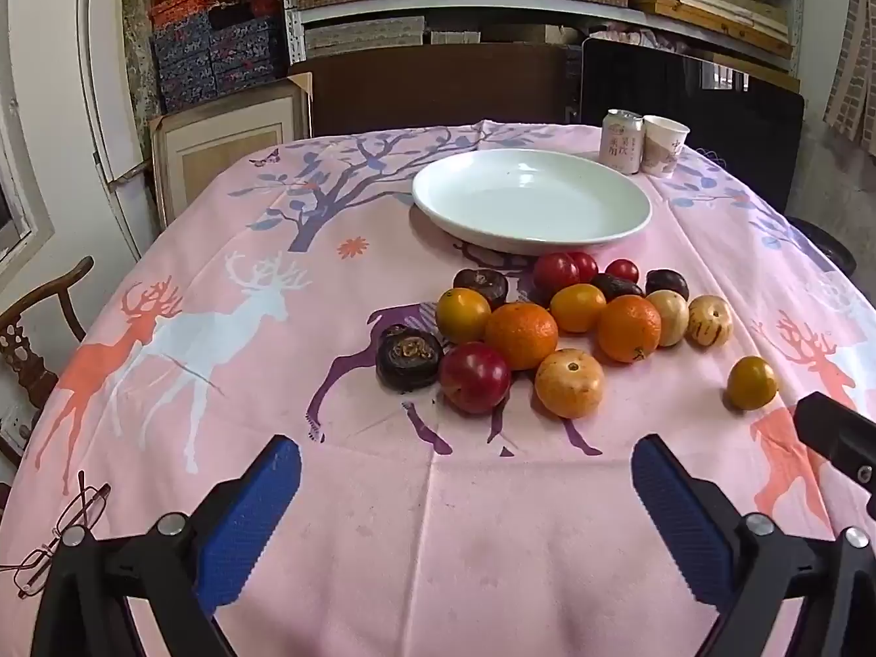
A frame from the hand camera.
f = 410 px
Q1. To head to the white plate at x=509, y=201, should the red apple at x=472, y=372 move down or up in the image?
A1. up

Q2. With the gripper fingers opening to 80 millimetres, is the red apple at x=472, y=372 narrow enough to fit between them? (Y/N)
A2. Y

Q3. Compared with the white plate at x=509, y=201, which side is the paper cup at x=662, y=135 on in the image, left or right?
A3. right

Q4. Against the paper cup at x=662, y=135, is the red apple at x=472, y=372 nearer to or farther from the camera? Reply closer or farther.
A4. closer

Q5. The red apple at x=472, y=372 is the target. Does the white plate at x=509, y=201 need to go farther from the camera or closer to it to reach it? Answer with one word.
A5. closer

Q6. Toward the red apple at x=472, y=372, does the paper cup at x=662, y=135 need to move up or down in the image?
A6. down

